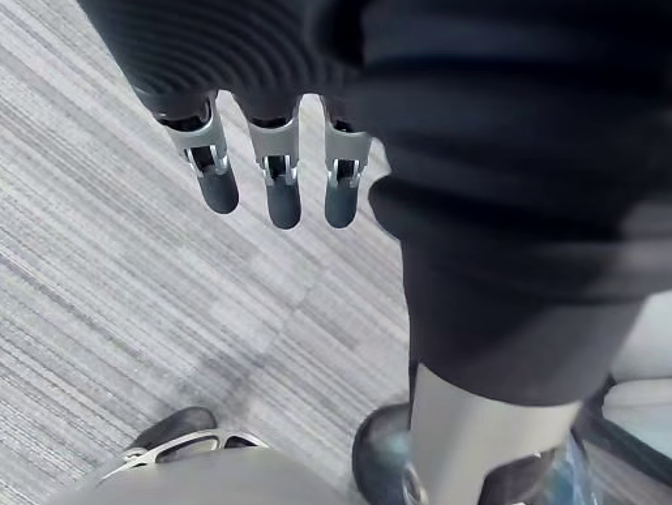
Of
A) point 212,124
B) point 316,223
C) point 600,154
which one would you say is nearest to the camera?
point 600,154

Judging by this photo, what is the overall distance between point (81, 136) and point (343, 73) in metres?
0.671

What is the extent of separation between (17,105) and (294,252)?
43.5 centimetres

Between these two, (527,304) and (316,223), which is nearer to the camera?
(527,304)

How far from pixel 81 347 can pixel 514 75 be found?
23.99 inches

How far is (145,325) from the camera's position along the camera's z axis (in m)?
0.558

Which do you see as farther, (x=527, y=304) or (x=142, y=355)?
(x=142, y=355)

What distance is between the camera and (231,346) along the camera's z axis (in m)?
0.587

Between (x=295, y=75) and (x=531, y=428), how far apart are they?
83mm

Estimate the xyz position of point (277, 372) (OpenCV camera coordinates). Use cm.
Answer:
(-8.9, 18.3, 59.7)

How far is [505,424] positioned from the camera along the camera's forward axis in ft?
0.256

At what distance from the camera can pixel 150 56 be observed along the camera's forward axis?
0.258ft

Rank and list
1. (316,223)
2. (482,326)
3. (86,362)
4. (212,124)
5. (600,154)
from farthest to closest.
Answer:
(316,223)
(86,362)
(212,124)
(482,326)
(600,154)

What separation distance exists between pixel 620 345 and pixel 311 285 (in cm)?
59.7

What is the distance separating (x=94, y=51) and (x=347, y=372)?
2.097 feet

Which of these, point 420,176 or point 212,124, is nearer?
point 420,176

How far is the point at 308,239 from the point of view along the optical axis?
68.3 cm

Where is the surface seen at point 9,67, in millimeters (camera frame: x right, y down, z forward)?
(-463, -262, 603)

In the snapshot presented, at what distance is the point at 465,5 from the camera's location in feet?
0.150

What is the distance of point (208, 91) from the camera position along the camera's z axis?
0.308 feet

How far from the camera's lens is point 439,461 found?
0.297ft

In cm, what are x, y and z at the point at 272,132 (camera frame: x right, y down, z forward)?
(-2.0, -3.8, 12.9)

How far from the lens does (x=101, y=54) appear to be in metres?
0.655
